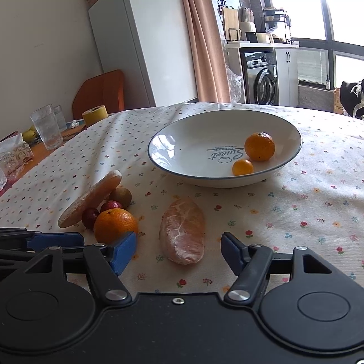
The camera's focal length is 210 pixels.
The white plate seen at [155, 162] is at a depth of 9.3 in.
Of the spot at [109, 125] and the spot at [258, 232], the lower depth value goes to the spot at [258, 232].
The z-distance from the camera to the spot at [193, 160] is 11.4 in.
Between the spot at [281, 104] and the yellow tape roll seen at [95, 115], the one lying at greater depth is the spot at [281, 104].
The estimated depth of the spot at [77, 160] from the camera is 15.4 in.
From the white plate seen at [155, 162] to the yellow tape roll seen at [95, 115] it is 17.9 in.
